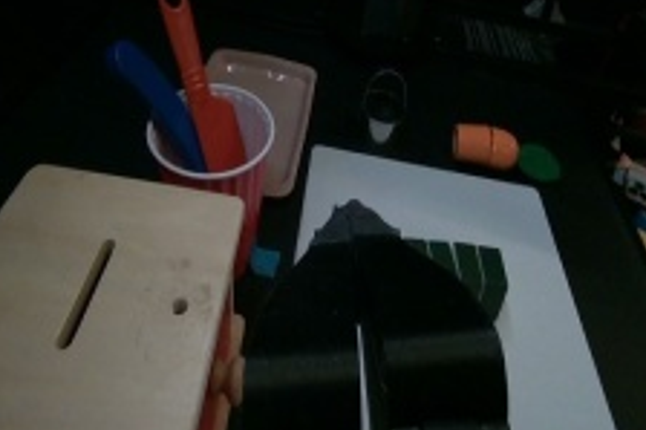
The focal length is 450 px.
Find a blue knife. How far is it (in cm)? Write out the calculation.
Pixel: (139, 85)
Endpoints: (152, 112), (177, 93)
Span in pixels = √((177 - 152)² + (112 - 93)²) = 31 px
Actual span ≈ 2.6 cm
Depth = focal length × actual span / span in pixels = 450 × 2.6 / 31 = 37.7 cm
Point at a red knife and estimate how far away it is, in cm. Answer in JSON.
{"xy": [183, 50], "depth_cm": 39.4}
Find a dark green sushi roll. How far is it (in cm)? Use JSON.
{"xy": [468, 266], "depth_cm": 41.4}
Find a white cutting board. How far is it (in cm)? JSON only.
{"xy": [560, 376], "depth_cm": 40.4}
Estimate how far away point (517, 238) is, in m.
0.510
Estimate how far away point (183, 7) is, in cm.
39.2
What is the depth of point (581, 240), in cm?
52.1
